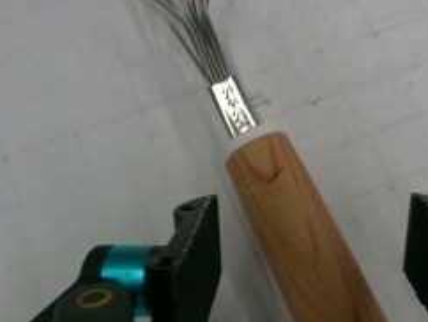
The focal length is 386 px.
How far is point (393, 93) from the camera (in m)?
0.144
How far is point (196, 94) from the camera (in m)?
0.140
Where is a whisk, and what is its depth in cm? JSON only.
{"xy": [316, 281], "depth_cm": 10.1}
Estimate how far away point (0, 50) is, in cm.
14.2
